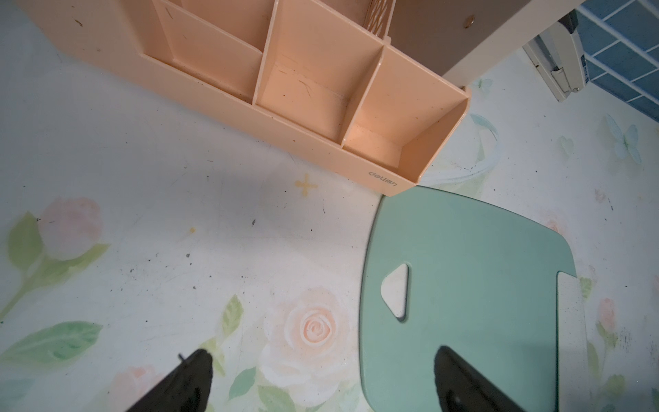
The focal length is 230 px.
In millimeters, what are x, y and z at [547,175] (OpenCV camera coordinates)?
(355, -58, 366)

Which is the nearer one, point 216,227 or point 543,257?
point 216,227

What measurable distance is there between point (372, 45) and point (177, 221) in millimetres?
207

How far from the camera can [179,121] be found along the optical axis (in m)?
0.212

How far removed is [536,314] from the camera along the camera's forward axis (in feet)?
1.031

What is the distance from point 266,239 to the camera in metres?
0.222

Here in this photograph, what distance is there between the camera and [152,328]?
0.186 m

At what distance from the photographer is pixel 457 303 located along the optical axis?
27.6 cm

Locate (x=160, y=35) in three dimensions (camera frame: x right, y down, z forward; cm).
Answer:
(-12.4, -12.7, 17.5)

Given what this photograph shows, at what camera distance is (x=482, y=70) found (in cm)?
17.6

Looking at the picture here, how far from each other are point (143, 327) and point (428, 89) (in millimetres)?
293

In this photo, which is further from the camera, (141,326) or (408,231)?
(408,231)

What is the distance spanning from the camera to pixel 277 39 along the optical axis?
182 mm

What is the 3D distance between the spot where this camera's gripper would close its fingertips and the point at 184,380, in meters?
0.050

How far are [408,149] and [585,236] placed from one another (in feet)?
1.195

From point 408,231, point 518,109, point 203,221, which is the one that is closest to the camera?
point 203,221

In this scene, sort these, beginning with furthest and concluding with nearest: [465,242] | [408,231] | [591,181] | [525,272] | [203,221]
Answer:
[591,181], [525,272], [465,242], [408,231], [203,221]

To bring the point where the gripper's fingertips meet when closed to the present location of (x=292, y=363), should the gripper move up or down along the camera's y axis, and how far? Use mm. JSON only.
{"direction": "down", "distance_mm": 78}

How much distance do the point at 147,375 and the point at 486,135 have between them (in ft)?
1.519

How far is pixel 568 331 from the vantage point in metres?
0.329

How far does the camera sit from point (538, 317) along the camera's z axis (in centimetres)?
31.4

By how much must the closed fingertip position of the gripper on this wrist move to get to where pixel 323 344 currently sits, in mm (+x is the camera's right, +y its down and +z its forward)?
(-1, 68, 129)

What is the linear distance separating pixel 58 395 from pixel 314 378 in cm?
19.1

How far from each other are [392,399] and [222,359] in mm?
173

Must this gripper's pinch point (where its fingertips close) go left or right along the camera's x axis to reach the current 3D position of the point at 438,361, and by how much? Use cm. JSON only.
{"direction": "right", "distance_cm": 4.3}

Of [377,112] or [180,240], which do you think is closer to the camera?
[180,240]

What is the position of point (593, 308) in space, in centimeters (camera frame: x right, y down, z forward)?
(41.3, 13.4, 35.3)
